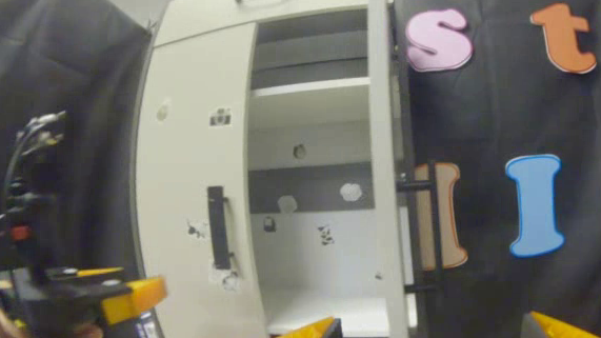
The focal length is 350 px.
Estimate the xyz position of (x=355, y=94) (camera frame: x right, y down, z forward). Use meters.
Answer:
(0.097, -0.159, 0.616)

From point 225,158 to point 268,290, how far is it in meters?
0.49

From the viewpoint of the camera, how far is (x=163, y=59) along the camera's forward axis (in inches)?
25.72

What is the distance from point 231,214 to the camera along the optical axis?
0.56m

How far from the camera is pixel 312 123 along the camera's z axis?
33.83 inches

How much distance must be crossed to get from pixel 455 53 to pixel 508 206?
1.699 feet

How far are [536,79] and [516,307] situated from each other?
2.496 ft

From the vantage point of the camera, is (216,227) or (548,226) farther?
(548,226)

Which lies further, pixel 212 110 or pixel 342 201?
pixel 342 201

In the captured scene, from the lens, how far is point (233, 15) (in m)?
0.62

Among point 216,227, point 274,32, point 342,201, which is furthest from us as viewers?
point 342,201

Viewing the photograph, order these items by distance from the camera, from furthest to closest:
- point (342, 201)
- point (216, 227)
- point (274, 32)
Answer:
1. point (342, 201)
2. point (274, 32)
3. point (216, 227)

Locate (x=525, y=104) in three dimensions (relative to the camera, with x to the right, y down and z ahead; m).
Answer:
(0.591, -0.210, 0.745)

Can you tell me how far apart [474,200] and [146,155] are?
78.8 centimetres

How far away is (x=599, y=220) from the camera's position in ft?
2.07

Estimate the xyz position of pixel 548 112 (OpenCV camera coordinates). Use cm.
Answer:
(65.6, -18.9, 72.0)

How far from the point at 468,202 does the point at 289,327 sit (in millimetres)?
573

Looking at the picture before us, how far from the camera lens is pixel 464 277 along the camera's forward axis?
0.79 metres

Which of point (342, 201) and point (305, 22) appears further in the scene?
point (342, 201)

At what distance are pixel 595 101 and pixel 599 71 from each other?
122 mm

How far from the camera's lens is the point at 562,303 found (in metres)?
0.67

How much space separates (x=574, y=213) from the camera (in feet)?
2.23

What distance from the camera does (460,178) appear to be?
803 millimetres
